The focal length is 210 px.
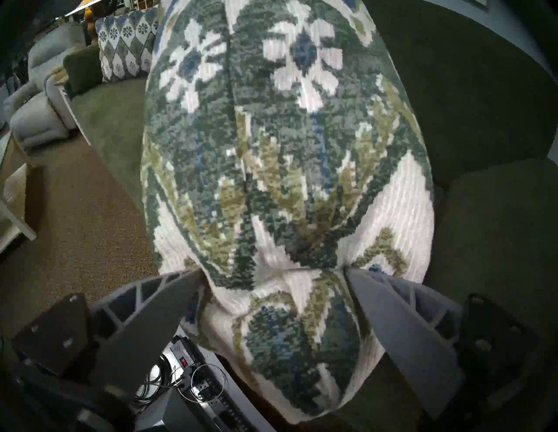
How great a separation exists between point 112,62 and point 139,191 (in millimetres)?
963

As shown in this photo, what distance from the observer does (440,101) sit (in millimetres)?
436

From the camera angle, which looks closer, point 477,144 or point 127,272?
point 477,144

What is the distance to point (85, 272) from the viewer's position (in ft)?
2.972

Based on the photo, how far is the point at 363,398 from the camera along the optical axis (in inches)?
10.35

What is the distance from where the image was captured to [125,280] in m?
0.898

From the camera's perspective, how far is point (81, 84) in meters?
0.941

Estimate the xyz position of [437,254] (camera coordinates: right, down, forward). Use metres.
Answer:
(0.257, 0.063, 0.307)

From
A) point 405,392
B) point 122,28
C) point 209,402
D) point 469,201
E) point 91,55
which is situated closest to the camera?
point 405,392

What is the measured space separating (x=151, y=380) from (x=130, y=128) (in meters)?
0.848

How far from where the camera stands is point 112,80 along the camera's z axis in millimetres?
968

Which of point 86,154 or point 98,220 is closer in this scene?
point 98,220

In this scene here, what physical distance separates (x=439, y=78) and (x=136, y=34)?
50.42 inches

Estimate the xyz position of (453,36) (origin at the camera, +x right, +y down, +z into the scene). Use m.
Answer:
(0.426, -0.424, 0.359)

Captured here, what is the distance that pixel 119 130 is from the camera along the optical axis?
2.218ft

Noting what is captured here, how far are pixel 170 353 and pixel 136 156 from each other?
638 millimetres

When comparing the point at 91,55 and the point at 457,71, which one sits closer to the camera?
the point at 457,71

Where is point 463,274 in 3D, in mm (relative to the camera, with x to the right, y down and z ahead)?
(244, 79, 237)

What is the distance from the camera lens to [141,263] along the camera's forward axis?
94.7 centimetres

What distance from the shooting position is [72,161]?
1412 millimetres

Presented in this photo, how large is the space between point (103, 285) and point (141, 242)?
0.267m

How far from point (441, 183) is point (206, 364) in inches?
34.61

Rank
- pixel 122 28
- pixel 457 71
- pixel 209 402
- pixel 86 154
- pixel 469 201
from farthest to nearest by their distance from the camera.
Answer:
1. pixel 86 154
2. pixel 122 28
3. pixel 209 402
4. pixel 457 71
5. pixel 469 201
